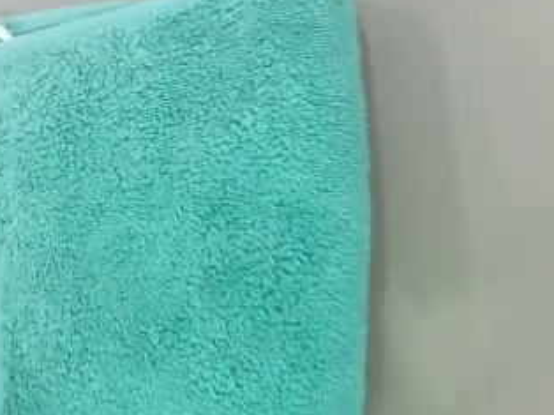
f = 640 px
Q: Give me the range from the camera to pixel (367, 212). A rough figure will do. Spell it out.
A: Twenty-one centimetres.
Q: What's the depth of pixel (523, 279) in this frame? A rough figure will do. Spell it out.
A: Twenty-three centimetres.
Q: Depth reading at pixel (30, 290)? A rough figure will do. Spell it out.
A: Twenty-four centimetres.
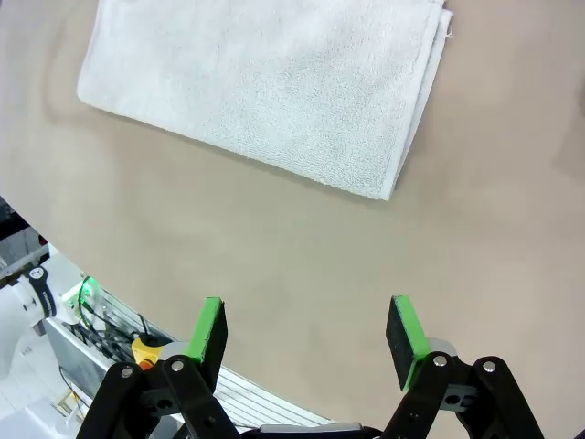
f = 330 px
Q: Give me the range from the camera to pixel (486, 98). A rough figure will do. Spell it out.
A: Twenty centimetres.
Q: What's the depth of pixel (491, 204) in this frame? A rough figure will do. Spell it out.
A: Twenty-two centimetres.
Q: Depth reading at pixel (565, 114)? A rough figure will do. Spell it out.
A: Eighteen centimetres.
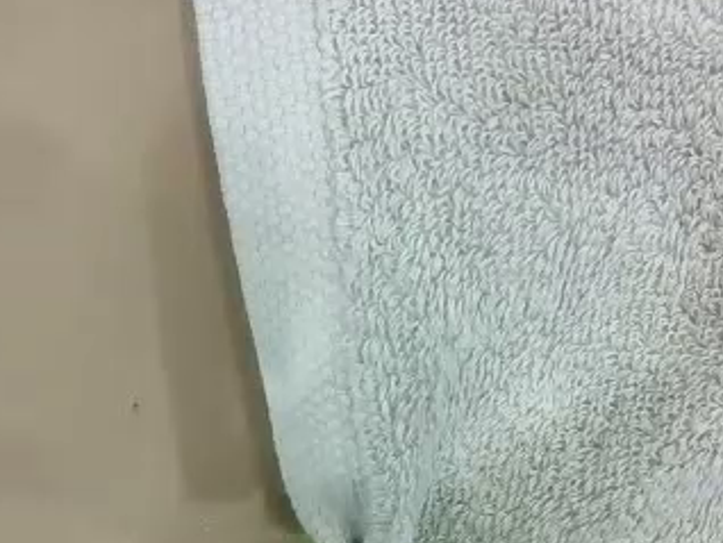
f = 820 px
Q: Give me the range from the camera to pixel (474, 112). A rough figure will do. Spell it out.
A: Twelve centimetres.
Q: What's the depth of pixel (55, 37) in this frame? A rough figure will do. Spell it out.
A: Eleven centimetres.
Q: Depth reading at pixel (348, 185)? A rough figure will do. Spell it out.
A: Twelve centimetres.
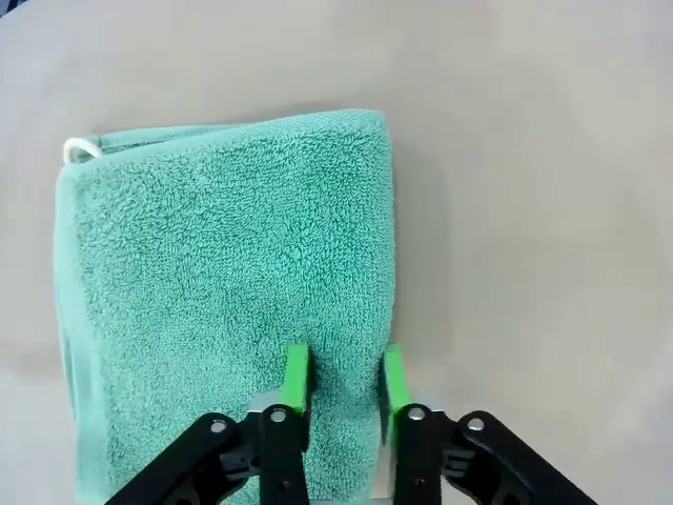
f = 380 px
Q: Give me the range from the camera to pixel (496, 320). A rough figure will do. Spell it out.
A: Sixteen centimetres.
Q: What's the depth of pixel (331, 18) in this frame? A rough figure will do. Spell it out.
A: Fifteen centimetres.
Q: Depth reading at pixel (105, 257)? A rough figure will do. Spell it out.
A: Fifteen centimetres.
